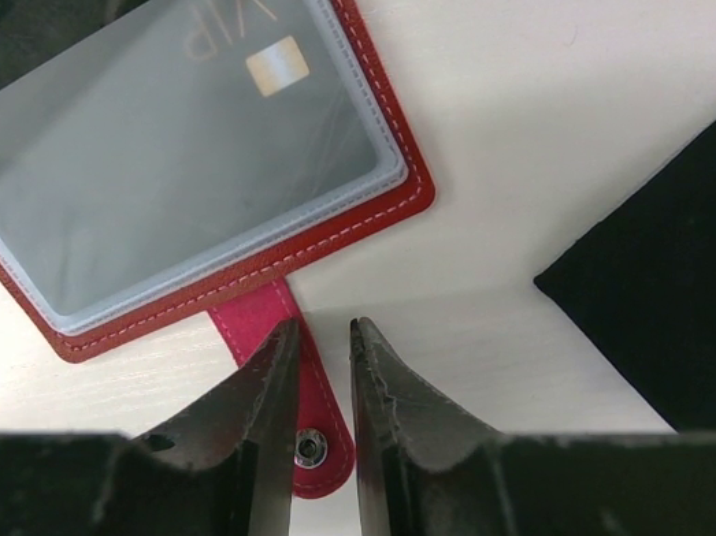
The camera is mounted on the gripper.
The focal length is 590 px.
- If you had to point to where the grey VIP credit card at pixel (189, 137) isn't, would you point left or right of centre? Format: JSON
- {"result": "right"}
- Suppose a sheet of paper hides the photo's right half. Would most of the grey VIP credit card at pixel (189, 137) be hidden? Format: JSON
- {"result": "no"}
